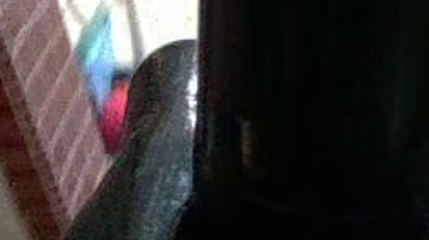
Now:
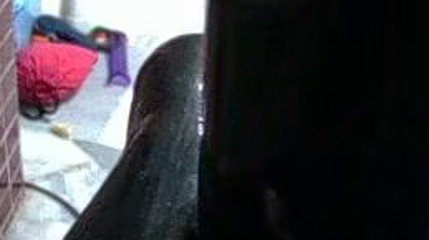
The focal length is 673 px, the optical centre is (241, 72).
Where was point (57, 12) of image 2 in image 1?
[130, 62]
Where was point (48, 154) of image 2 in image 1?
hidden
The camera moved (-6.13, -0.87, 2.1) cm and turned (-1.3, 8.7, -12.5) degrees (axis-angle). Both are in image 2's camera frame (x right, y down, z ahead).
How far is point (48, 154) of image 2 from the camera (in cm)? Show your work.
Match in image 1: hidden, so can't triangulate
Depth ≈ 114.4 cm
